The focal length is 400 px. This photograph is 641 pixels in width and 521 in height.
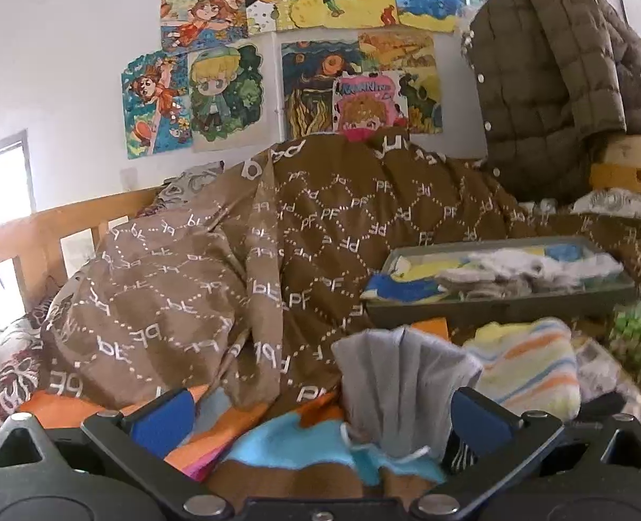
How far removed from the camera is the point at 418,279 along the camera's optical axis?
0.660 m

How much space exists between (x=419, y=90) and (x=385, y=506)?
137.5 centimetres

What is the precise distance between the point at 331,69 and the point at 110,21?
35.49 inches

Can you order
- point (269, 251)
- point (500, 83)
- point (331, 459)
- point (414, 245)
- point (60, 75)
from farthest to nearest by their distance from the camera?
point (60, 75) → point (500, 83) → point (414, 245) → point (269, 251) → point (331, 459)

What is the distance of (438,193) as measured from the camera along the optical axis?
78.9 centimetres

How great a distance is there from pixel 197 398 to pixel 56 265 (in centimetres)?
48.4

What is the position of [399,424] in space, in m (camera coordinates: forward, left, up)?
(0.249, -0.054, -0.110)

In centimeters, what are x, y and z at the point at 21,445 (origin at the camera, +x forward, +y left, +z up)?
(6.9, 7.4, -4.3)

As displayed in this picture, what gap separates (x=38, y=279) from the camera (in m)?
0.525

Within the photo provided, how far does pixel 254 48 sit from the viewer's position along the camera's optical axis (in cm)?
120.5

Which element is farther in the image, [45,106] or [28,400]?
[45,106]

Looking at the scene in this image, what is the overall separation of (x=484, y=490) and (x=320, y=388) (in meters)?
0.290

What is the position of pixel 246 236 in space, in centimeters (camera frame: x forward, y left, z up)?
(71.5, 13.5, 4.4)

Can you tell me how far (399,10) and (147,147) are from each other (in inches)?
39.30

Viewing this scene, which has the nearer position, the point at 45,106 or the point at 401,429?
the point at 401,429

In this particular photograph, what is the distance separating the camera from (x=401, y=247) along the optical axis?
29.14 inches

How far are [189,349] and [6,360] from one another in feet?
0.586

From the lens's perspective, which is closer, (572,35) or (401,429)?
(401,429)

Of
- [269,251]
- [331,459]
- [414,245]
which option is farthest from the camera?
[414,245]

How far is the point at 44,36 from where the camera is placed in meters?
1.183

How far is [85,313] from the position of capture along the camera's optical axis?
338 millimetres

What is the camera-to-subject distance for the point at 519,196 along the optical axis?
3.106 ft

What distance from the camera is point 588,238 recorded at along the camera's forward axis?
2.040ft
